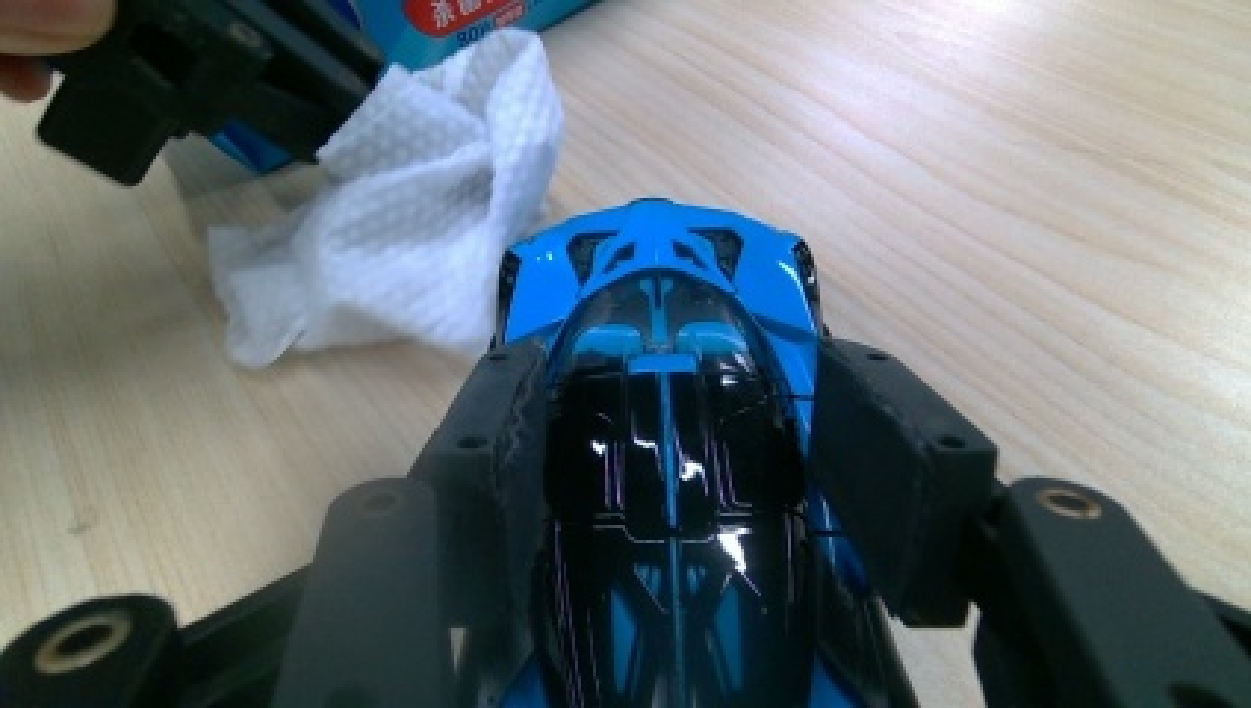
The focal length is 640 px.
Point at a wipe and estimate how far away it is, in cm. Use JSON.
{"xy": [370, 272], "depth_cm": 14.9}
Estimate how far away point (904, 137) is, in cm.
18.8
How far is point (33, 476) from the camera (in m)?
0.143
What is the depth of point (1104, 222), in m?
0.164
